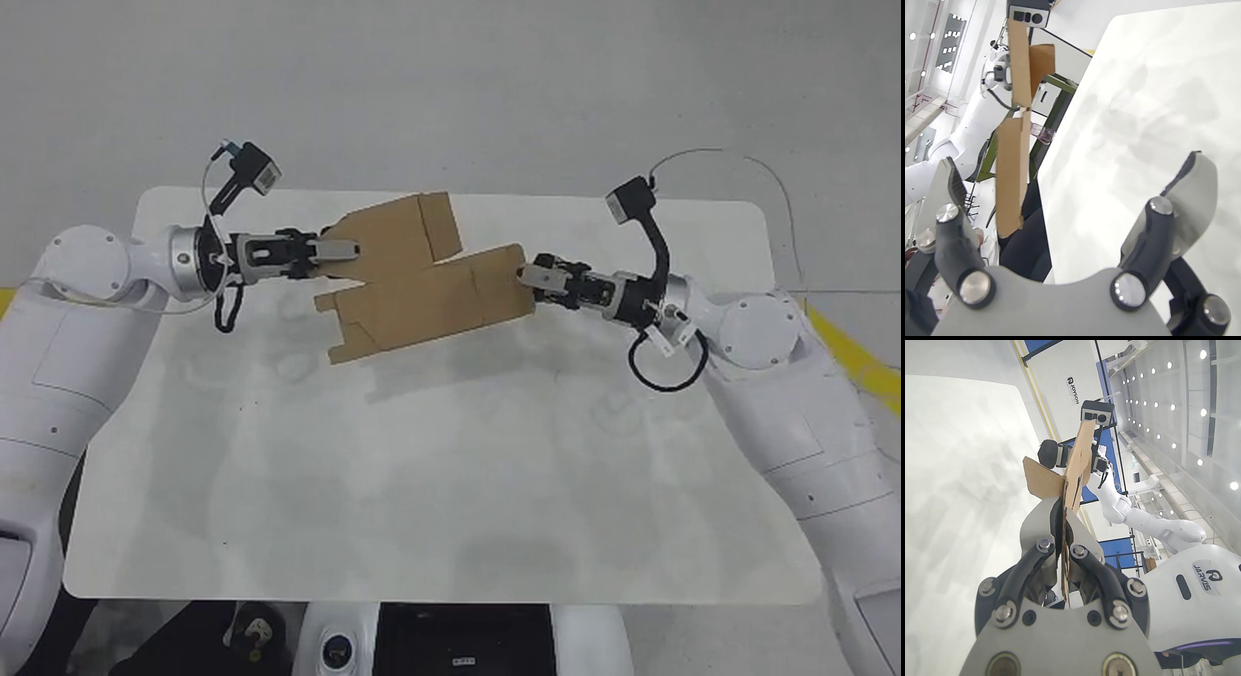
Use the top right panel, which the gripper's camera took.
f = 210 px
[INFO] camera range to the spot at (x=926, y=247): 8 centimeters.
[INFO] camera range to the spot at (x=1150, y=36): 38 centimeters.
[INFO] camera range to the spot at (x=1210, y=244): 22 centimeters.
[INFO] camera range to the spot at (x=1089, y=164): 47 centimeters.
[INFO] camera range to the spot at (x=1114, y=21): 53 centimeters.
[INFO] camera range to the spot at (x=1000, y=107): 43 centimeters.
